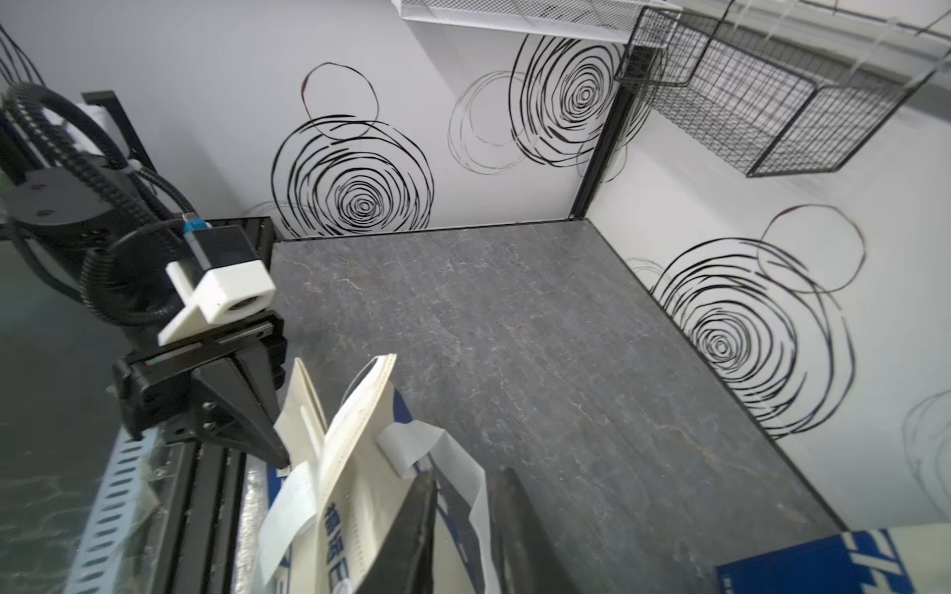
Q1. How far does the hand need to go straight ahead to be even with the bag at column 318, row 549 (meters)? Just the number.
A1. 0.022

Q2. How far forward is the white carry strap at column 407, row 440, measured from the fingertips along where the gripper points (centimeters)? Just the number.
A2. 8.2

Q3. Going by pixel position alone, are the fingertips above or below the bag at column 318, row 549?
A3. above

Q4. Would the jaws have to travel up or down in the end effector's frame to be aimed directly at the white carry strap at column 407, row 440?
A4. down

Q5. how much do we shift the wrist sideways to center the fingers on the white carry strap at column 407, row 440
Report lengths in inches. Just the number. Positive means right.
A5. -1.5

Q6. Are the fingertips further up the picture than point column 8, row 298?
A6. no

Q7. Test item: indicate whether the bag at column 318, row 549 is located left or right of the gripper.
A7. left

